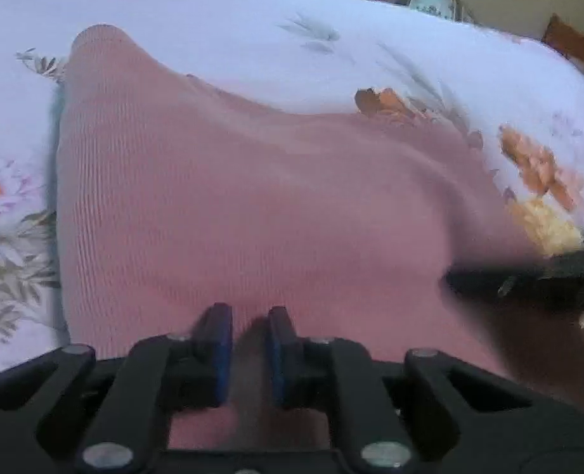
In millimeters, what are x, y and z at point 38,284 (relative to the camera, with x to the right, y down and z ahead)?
(-108, 22, 180)

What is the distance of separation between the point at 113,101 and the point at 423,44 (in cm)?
44.8

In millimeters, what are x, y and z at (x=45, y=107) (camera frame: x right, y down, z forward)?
(-147, -77, 247)

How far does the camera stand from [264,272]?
0.178 metres

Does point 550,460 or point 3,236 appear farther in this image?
point 3,236

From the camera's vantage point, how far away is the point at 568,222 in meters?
0.394

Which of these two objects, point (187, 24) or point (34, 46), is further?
point (187, 24)

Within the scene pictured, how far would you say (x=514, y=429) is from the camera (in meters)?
0.067

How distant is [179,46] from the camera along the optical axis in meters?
0.340

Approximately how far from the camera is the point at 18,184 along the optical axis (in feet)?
0.679

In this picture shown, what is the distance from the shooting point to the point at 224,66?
0.343m

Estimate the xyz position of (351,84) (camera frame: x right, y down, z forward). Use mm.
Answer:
(54, -132, 395)

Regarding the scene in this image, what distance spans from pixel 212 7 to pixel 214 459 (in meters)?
0.419

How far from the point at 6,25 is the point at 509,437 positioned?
385 millimetres

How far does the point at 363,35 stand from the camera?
47.7 cm

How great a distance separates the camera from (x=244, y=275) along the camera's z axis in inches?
6.86

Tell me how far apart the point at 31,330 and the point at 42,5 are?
291 mm

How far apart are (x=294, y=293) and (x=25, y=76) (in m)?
0.228

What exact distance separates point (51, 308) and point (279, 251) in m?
0.098

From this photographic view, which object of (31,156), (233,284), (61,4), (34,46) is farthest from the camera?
(61,4)

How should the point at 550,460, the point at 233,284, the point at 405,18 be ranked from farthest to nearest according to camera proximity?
the point at 405,18 → the point at 233,284 → the point at 550,460

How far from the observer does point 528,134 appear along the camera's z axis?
1.590 feet

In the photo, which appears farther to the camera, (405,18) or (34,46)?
(405,18)
